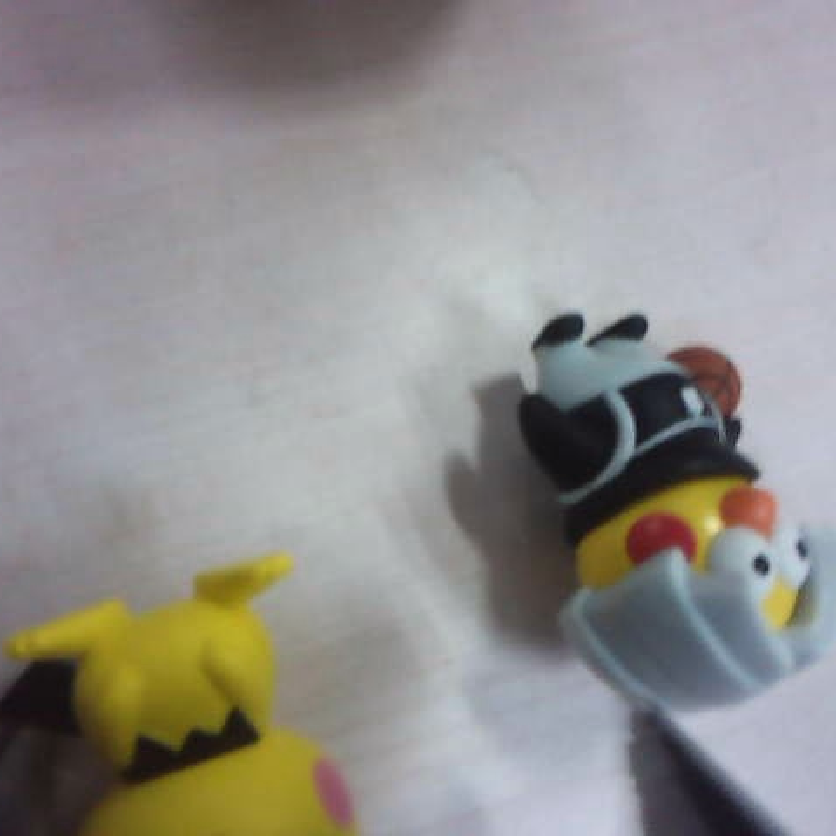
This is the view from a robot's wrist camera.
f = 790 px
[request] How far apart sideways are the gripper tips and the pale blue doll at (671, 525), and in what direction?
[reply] Right 4.4 centimeters.
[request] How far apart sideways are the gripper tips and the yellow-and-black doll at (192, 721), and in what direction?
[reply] Left 1.4 centimeters.
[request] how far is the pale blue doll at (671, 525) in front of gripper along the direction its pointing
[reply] 2.1 centimeters.
